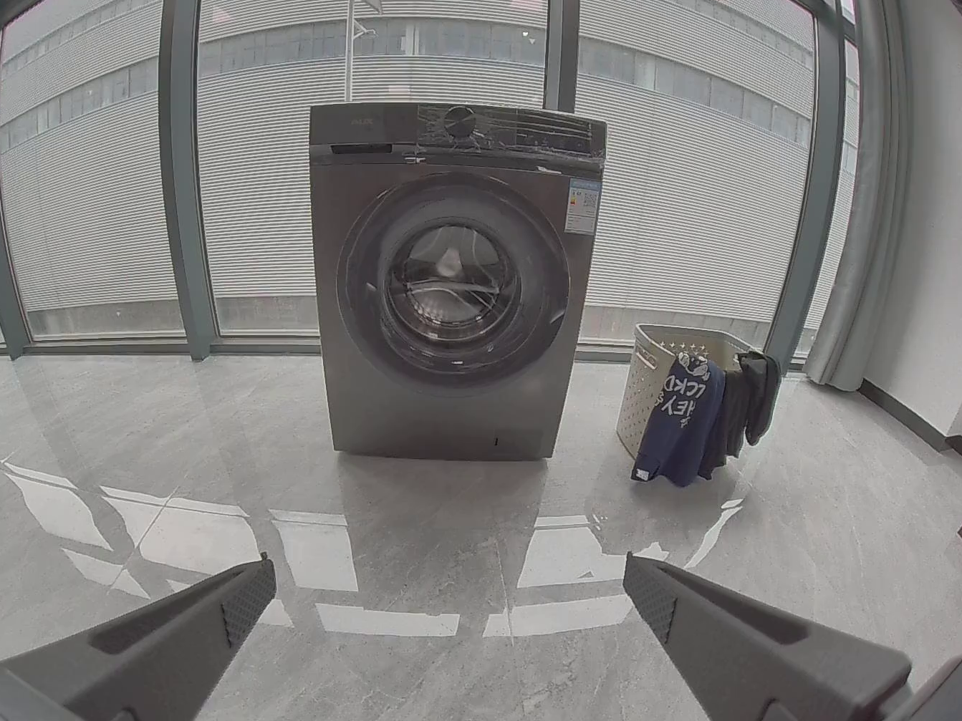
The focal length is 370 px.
How far from the blue garment seen at x=688, y=406 is the washing machine seen at x=453, y=218 in metres?
approximately 0.706 m
teleop here, will the washing machine fit between the pads at 0.86 m open?
yes
please estimate depth for the washing machine
Answer in metres.
approximately 0.710 m
Which is closer to where the photo was taken from, the basket or the blue garment?
the blue garment
